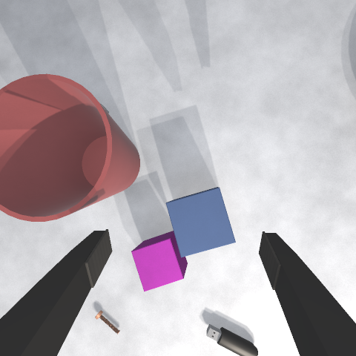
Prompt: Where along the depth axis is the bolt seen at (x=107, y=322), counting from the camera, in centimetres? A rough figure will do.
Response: 21

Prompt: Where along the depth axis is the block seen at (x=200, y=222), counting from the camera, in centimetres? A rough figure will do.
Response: 16

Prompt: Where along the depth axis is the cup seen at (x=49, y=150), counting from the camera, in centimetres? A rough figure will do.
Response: 19

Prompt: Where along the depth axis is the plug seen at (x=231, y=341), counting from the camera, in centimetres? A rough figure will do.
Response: 18

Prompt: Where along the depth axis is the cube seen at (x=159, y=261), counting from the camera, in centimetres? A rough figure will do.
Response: 17

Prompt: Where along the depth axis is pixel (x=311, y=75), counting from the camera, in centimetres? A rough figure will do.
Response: 19

